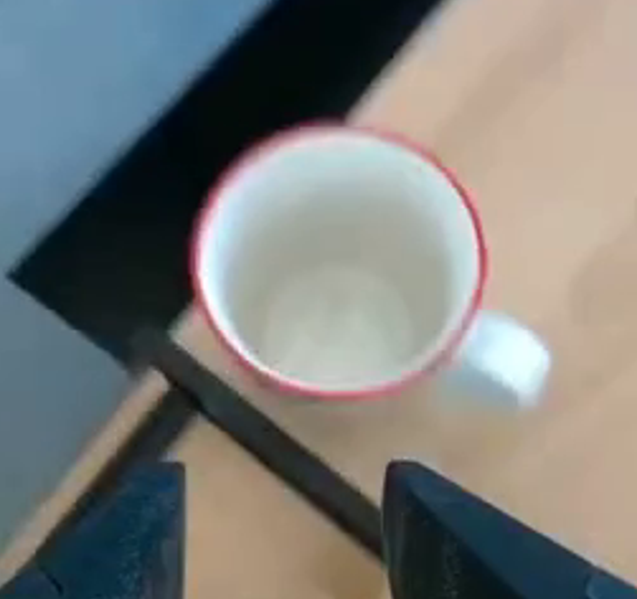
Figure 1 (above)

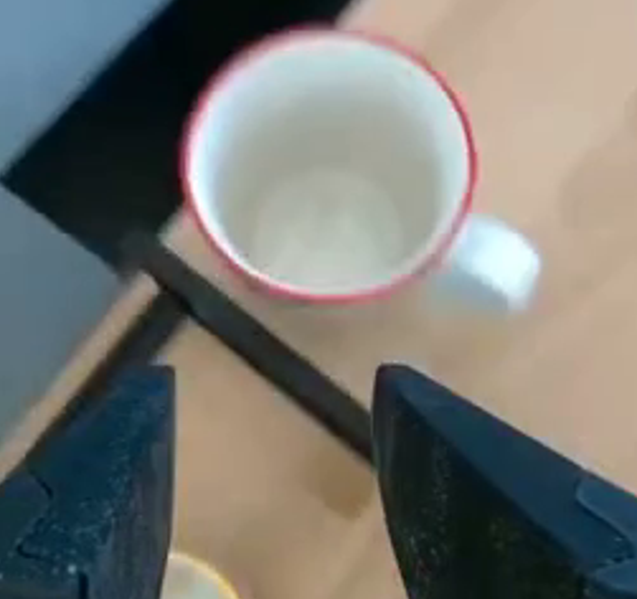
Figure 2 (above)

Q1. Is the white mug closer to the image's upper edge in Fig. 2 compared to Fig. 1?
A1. yes

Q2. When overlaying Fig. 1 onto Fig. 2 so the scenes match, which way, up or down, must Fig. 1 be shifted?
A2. up

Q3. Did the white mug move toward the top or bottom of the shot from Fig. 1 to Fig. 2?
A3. top

